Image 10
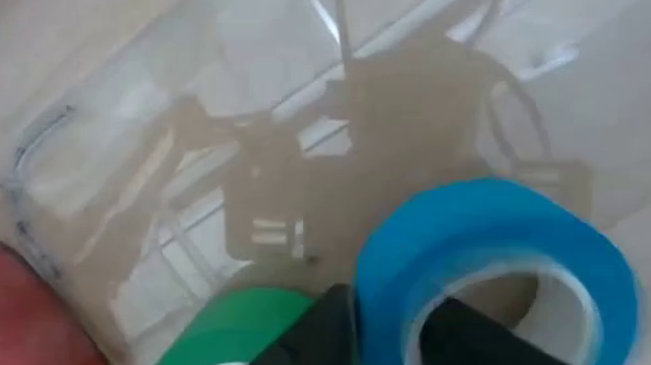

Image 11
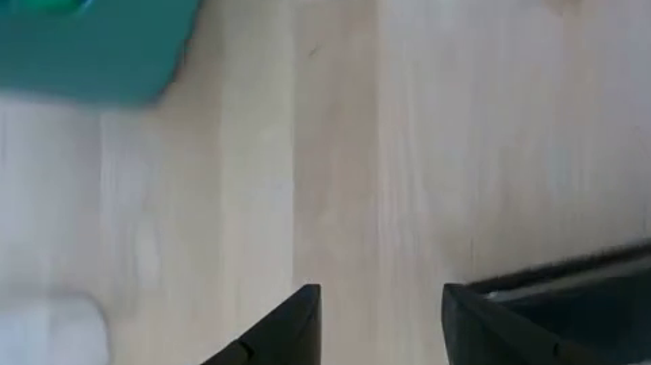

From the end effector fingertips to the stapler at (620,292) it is 3 in.
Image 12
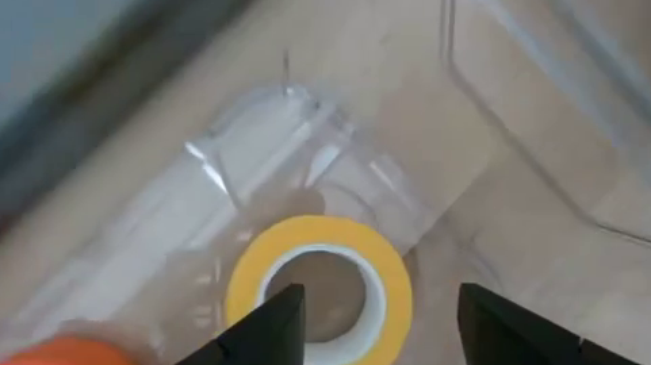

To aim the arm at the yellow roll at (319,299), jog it 1 in left and 1 in down.
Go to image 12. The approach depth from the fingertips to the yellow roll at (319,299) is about 2 in.
